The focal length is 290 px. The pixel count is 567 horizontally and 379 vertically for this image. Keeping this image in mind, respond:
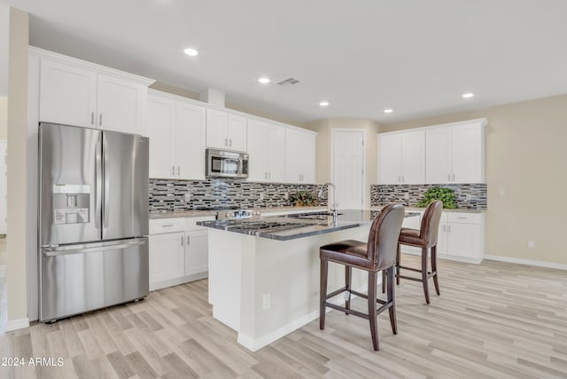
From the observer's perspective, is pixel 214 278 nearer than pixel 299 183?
Yes

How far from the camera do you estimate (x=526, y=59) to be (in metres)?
3.24

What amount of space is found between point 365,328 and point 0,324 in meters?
3.09

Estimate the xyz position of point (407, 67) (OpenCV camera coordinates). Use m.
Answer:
(1.50, -1.48, 3.48)

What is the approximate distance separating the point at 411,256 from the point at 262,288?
4.07 metres

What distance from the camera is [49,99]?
2.59m

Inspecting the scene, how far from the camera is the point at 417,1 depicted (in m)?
2.29

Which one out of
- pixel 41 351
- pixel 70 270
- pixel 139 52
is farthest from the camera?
pixel 139 52

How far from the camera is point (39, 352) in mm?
2061

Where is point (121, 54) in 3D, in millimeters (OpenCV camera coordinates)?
(-1801, -1500, 3211)

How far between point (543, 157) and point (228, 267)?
17.2 ft

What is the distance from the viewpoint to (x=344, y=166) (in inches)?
237

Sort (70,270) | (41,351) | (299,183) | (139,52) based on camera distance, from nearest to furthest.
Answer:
(41,351), (70,270), (139,52), (299,183)

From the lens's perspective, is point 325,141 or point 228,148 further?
point 325,141

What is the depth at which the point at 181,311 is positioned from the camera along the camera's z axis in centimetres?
277

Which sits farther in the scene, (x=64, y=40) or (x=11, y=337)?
(x=64, y=40)

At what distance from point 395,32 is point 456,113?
11.4 ft

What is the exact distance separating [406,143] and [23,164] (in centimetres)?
583

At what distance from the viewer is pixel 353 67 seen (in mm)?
3527

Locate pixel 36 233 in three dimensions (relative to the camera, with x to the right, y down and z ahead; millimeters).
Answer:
(-2161, 388, 2525)

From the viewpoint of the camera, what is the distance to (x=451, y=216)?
5.01 m

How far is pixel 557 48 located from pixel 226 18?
3.39 meters

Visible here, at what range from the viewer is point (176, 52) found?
3.17 m
